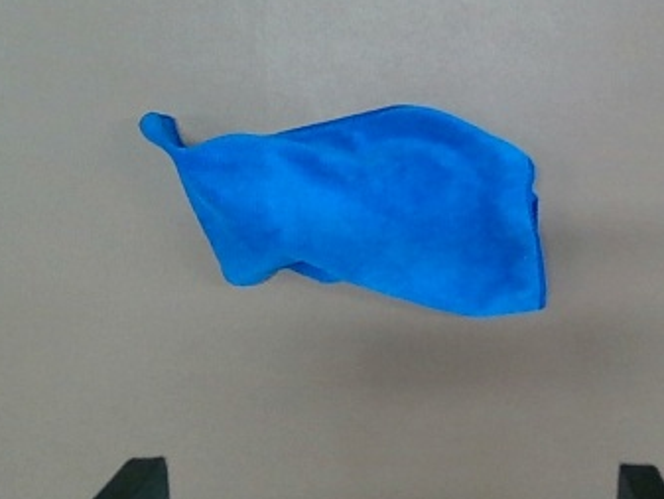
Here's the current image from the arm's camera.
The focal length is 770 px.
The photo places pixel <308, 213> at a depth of 534 mm.
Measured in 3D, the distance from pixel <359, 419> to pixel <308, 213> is 165 mm.
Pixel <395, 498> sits 594 mm from the camera.
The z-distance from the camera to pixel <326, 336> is 581 mm.
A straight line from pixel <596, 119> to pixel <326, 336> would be 255 mm long.
